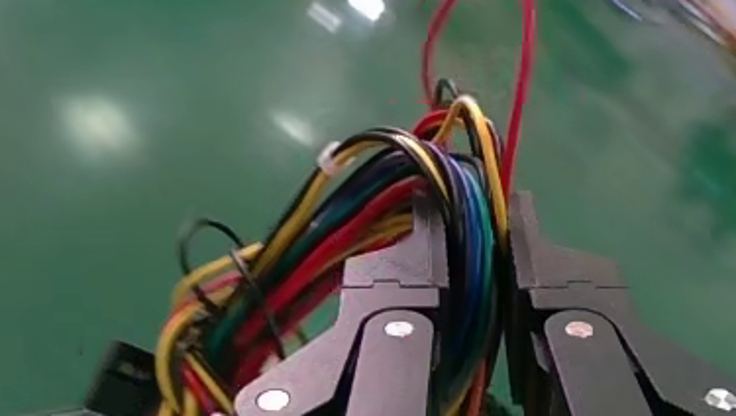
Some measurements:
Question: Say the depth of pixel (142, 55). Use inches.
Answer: 96.6 in.

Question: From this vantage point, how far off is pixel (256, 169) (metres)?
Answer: 2.360 m.

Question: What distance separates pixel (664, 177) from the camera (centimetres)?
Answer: 418.6 cm.

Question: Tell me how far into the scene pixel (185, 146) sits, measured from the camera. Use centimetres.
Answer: 226.0 cm.

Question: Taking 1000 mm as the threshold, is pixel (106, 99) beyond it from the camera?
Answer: Yep.

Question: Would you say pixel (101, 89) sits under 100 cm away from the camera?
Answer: Nope.

